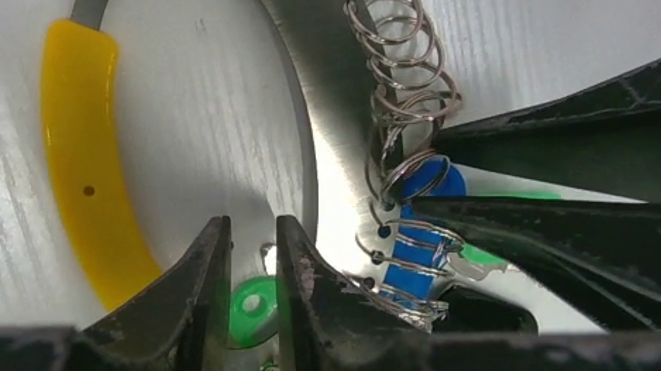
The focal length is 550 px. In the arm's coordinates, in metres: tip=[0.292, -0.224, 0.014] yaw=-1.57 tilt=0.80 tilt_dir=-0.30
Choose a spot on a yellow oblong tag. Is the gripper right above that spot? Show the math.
Yellow oblong tag: pixel (104, 234)
Where the gripper would land: (247, 224)
Offset right in the image ≈ -0.038 m
Offset up in the image ≈ 0.001 m
Image right, in the arm's axes = (cos(yaw), sin(yaw)) = (cos(-1.57), sin(-1.57)) = (0.001, -1.000)
Image up, in the arm's axes = (-sin(yaw), cos(yaw)) = (1.000, 0.001)
Move = offset right × image right + offset up × image up = -0.038 × (0.001, -1.000) + 0.001 × (1.000, 0.001) = (0.001, 0.038) m
Target = tip + move = (0.292, -0.224) + (0.001, 0.038) = (0.293, -0.186) m
Length of the move = √(0.001² + 0.038²) = 0.038 m
Lined up (within 0.02 m)? 0.038 ≥ 0.02, so no
